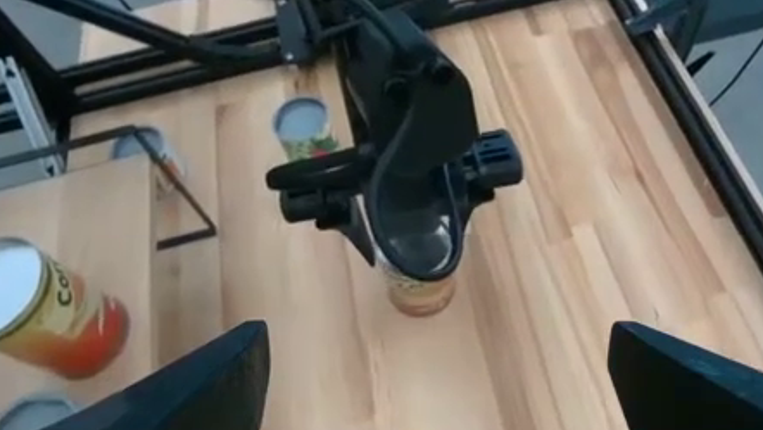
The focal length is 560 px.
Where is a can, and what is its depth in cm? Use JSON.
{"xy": [21, 308], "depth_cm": 33.0}
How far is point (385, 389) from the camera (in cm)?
52.9
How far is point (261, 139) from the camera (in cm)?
69.1
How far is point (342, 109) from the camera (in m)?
0.698
